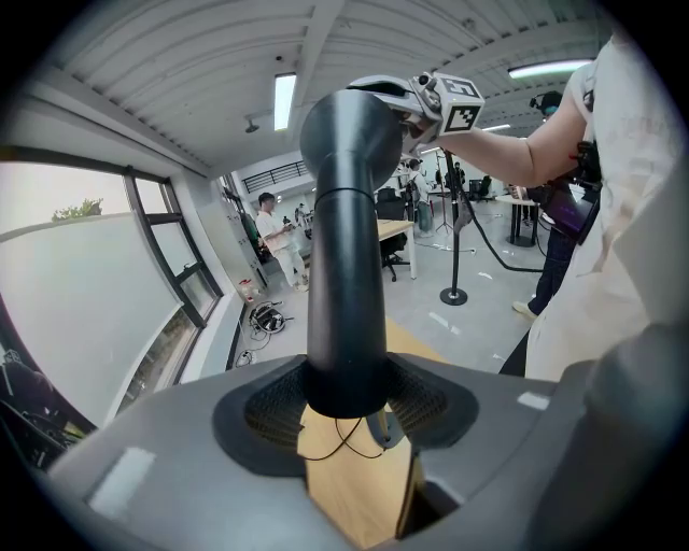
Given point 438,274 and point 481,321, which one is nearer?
point 481,321

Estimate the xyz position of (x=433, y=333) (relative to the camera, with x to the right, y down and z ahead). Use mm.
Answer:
(809, 535, 1323)

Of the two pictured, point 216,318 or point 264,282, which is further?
point 264,282

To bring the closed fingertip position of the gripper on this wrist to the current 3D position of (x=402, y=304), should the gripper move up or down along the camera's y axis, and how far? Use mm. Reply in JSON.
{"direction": "down", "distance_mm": 284}

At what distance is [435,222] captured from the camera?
12.825ft

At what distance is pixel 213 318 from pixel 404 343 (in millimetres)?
2441

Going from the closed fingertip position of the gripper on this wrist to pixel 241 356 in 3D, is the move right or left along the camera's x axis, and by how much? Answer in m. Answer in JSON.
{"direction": "left", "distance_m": 1.220}

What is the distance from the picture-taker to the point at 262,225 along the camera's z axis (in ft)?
7.11

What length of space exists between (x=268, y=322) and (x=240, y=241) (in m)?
1.56

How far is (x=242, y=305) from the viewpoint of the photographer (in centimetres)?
258.5

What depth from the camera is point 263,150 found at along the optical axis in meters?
2.81

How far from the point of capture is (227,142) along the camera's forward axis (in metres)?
2.06

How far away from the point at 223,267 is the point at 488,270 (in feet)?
13.07

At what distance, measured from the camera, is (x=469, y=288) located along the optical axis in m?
1.62

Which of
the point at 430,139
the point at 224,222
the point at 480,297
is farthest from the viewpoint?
the point at 224,222

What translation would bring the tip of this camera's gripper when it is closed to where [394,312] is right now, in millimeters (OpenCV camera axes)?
(536, 362, 1580)

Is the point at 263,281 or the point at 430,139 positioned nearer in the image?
the point at 430,139

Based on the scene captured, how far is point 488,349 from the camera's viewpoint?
0.98 meters

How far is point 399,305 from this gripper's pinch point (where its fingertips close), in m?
1.79

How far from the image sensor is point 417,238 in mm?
3298

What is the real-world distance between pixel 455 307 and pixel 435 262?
103.1cm

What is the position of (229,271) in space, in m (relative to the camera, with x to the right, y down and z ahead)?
(-1.926, -0.044, 2.413)

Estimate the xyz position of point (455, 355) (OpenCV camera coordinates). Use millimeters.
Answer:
(889, 650, 1067)

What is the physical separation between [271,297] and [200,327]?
126.3cm

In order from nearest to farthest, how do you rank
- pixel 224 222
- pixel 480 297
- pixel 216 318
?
pixel 480 297 → pixel 216 318 → pixel 224 222

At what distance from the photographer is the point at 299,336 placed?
1.74 meters

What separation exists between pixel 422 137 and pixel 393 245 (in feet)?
6.22
